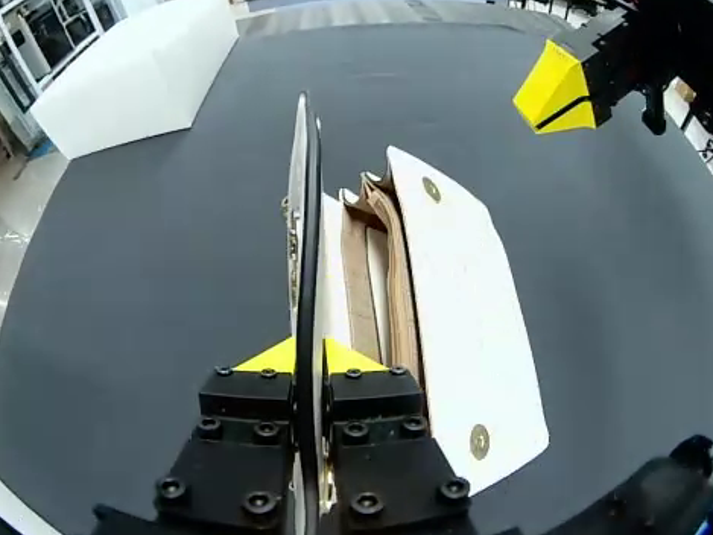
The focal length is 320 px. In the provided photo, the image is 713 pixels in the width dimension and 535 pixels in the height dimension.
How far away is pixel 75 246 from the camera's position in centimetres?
31.5

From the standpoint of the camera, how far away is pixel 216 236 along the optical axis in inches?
12.44

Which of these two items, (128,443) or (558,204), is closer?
(128,443)

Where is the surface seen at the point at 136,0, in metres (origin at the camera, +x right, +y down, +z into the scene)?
(-2.823, -3.506, 2.371)

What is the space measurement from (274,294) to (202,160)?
228 millimetres

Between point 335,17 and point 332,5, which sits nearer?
point 335,17

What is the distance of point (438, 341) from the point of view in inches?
5.88

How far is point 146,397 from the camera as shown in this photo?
23.3 centimetres

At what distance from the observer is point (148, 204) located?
0.343 metres

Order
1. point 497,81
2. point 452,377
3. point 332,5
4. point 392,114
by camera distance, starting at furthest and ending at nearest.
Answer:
point 332,5 > point 497,81 > point 392,114 > point 452,377

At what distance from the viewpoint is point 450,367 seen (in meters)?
0.148

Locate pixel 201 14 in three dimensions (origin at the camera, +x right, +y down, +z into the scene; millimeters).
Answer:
(-264, -450, 392)

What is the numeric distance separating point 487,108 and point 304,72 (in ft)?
1.007

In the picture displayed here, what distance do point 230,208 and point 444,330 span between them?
27.2 cm

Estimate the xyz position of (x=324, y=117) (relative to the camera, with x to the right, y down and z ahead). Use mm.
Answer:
(-40, -202, 401)

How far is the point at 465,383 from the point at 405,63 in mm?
520

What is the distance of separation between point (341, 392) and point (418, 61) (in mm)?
563

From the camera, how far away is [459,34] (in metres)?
0.544

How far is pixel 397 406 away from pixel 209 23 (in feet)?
2.172

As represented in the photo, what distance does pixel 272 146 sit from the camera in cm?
38.0

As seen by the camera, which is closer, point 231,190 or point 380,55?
point 231,190

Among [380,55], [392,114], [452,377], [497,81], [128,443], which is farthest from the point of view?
[380,55]

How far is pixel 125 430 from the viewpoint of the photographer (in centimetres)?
21.5
